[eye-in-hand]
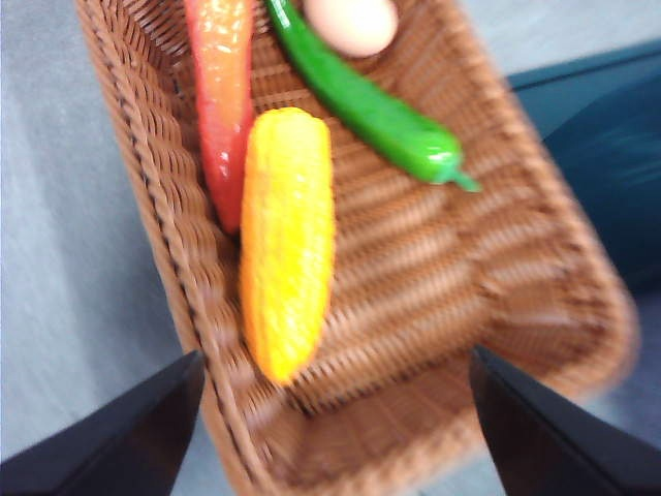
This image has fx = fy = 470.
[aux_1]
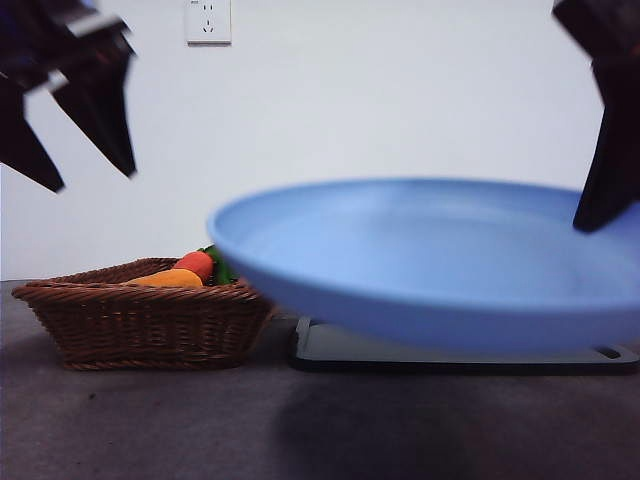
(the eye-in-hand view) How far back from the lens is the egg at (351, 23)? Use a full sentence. The photo places the egg at (351, 23) at a depth of 0.279 m.
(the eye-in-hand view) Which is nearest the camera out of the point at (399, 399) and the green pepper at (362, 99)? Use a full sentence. Looking at the point at (399, 399) and the green pepper at (362, 99), the camera sits closer to the point at (399, 399).
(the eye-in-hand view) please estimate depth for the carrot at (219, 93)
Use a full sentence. Looking through the camera, the carrot at (219, 93) is about 0.248 m away.
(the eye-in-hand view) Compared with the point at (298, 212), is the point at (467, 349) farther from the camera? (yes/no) Yes
